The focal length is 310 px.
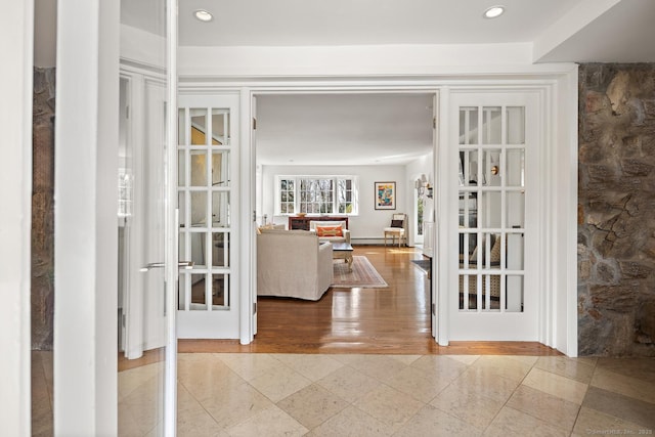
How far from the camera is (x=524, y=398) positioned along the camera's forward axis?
1.80m

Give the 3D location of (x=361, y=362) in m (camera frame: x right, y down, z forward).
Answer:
(0.25, 1.04, 2.21)

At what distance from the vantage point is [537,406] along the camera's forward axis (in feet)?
5.67

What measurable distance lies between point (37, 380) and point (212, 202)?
7.31ft

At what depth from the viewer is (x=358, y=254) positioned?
7.16 metres

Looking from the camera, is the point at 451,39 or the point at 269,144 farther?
the point at 269,144

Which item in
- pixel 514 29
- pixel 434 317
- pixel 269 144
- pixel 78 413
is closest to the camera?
pixel 78 413

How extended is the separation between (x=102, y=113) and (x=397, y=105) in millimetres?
3752

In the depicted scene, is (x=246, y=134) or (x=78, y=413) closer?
(x=78, y=413)

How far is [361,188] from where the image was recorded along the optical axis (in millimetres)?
9000

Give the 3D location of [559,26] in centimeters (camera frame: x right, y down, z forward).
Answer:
(155, -129, 206)

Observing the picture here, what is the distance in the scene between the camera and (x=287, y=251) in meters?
3.78

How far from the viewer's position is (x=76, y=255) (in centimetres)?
54

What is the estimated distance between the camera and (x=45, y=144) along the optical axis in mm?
503

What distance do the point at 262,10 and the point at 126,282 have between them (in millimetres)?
1963

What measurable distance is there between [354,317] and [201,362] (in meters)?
1.50

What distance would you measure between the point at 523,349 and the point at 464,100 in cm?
204

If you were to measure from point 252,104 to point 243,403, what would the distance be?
7.14ft

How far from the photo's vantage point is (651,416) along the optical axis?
5.39 ft

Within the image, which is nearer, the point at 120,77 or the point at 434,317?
the point at 120,77

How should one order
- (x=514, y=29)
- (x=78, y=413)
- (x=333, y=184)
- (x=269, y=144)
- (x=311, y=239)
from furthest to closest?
1. (x=333, y=184)
2. (x=269, y=144)
3. (x=311, y=239)
4. (x=514, y=29)
5. (x=78, y=413)

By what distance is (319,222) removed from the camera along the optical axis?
8570 millimetres

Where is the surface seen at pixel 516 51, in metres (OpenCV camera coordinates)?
(1.43, -1.27, 2.34)
